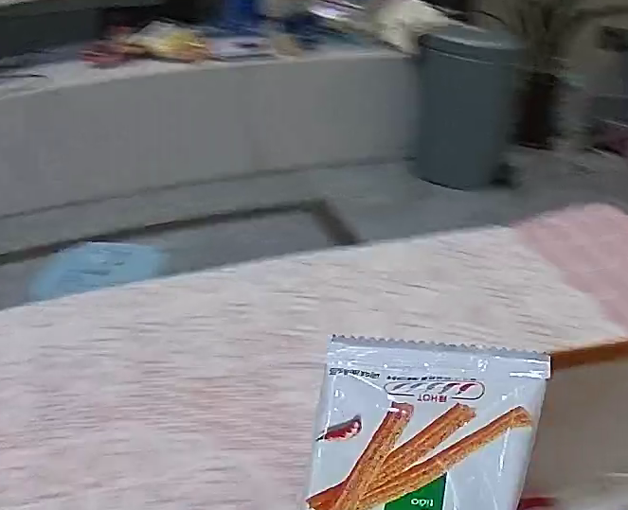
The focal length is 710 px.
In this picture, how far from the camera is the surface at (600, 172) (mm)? It's roughly 1942 mm from the lens.
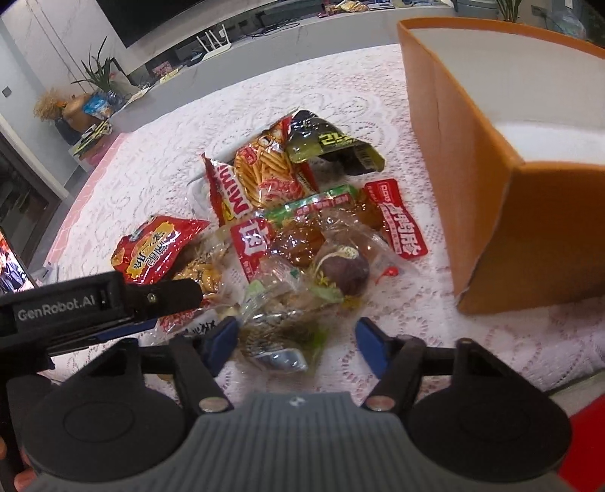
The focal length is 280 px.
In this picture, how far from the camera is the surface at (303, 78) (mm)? It's roughly 420 mm from the lens.
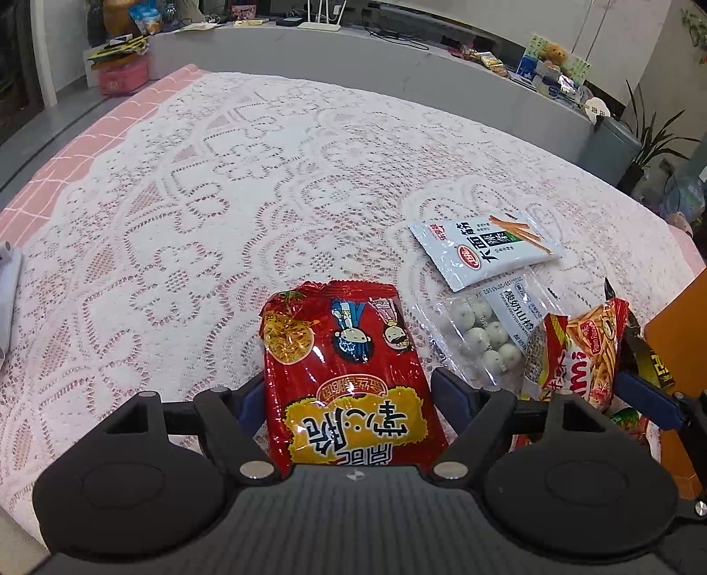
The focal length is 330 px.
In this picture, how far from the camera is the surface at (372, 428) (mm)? It's roughly 121 mm from the lens.
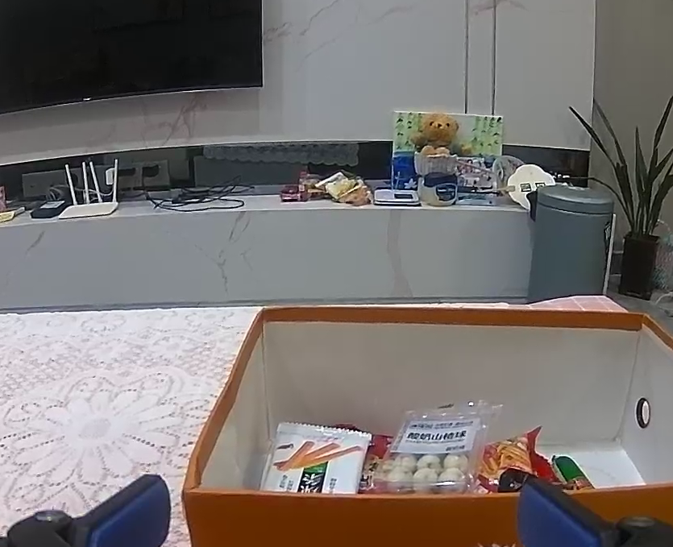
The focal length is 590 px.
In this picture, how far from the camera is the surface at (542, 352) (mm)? It's roughly 429 mm from the lens.
